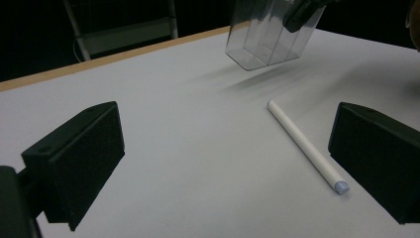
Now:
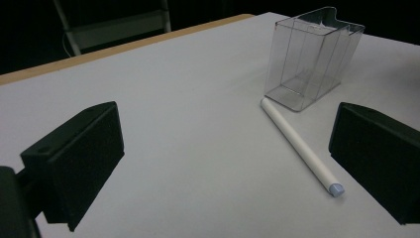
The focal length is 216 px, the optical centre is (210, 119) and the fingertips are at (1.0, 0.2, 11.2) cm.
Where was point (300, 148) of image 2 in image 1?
[305, 147]
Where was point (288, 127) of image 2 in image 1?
[294, 128]
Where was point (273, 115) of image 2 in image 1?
[280, 116]
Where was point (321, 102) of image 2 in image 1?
[322, 103]
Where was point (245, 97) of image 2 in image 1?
[251, 100]
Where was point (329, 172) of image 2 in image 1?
[334, 170]
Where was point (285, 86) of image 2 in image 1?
[290, 89]
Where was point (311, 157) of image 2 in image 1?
[316, 156]
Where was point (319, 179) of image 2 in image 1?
[324, 178]
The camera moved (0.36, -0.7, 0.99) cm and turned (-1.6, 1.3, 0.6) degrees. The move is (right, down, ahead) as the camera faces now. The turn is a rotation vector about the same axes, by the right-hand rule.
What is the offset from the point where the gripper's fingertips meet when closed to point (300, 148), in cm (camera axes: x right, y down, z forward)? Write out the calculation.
Match in image 1: (305, 147)
Lens distortion: small
Without the rotation = (305, 147) rotated by (1.6, -1.3, -0.6) degrees = (299, 140)
Disparity in y = 140 - 148 = -8 px, too small to triangulate
Depth ≈ 22.5 cm
Right of the camera = (x - centre x) × depth / focal length = (300 - 210) × 22.5 / 216 = 9.4 cm
Down from the camera = (y - centre y) × depth / focal length = (148 - 119) × 22.5 / 216 = 3.0 cm
From the fingertips = (right, down, depth) - fingertips = (9.4, 3.0, 22.5) - (1.0, 0.2, 11.2) = (8.4, 2.8, 11.3) cm
If I closed now, would that point be between the fingertips? no
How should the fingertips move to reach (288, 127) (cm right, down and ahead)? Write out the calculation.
Match in image 1: (294, 128)
Lens distortion: small
Without the rotation = (294, 128) rotated by (1.6, -1.3, -0.6) degrees = (288, 121)
Disparity in y = 121 - 127 = -6 px, too small to triangulate
Depth ≈ 24.7 cm
Right of the camera = (x - centre x) × depth / focal length = (288 - 210) × 24.7 / 216 = 8.9 cm
Down from the camera = (y - centre y) × depth / focal length = (127 - 119) × 24.7 / 216 = 0.9 cm
From the fingertips = (right, down, depth) - fingertips = (8.9, 0.9, 24.7) - (1.0, 0.2, 11.2) = (7.9, 0.7, 13.5) cm
If I closed now, would that point be between the fingertips? no
